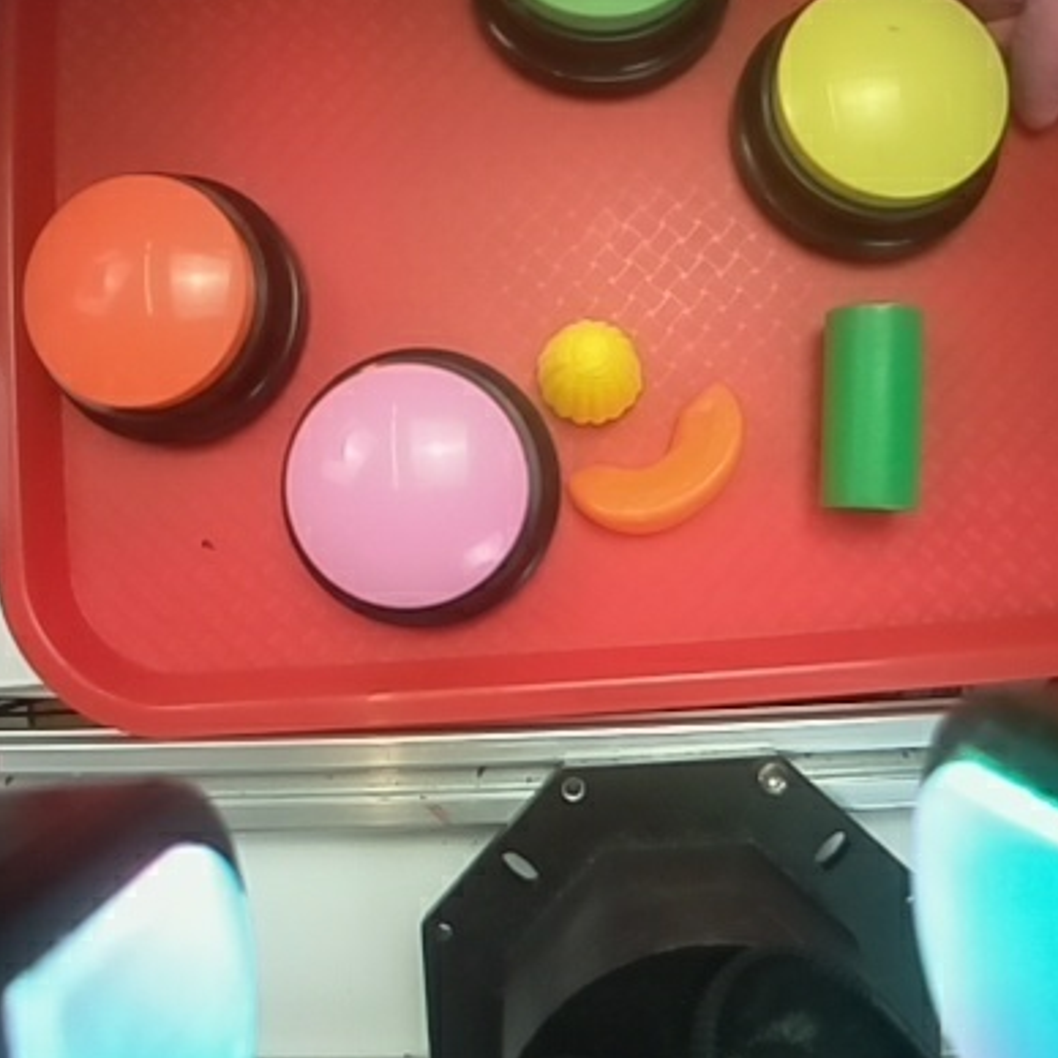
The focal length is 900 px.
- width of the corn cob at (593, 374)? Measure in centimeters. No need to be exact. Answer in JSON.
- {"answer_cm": 3}
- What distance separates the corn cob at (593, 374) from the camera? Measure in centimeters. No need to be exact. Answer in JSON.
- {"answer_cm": 27}
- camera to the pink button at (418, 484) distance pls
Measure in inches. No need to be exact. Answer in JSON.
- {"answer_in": 10}
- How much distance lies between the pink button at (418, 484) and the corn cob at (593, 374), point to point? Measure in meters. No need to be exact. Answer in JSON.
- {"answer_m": 0.06}
